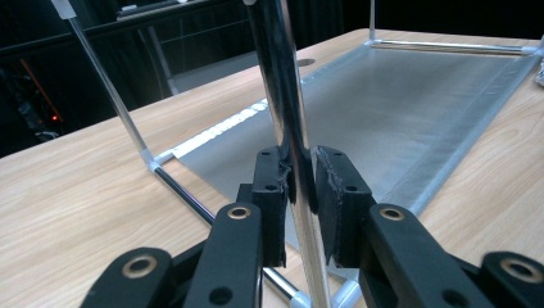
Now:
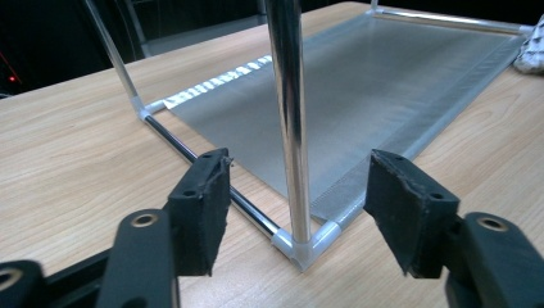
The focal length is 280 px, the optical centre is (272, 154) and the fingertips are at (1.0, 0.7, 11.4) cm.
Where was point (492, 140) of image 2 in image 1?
[518, 160]
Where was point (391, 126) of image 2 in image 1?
[404, 164]
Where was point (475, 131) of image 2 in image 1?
[502, 150]
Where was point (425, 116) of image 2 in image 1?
[437, 150]
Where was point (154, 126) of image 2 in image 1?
[164, 178]
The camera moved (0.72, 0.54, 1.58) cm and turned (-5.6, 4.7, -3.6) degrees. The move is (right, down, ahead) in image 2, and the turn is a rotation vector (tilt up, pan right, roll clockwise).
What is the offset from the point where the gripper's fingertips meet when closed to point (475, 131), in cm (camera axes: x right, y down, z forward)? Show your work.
Same point in image 1: (502, 150)
Lens distortion: small
With the camera's turn undone = (502, 150) rotated by (5.6, -4.7, 3.6) degrees = (467, 137)
Shift in x = 467 - 475 = -8 px, too small to triangulate
Depth by eye ~ 24.9 cm
Right of the camera ~ 18.3 cm
Down from the camera ~ -2.1 cm
Offset = (right, down, depth) - fingertips = (18.3, -2.1, 24.9) - (1.0, 0.7, 11.4) = (17.3, -2.8, 13.5) cm
Between the fingers? no
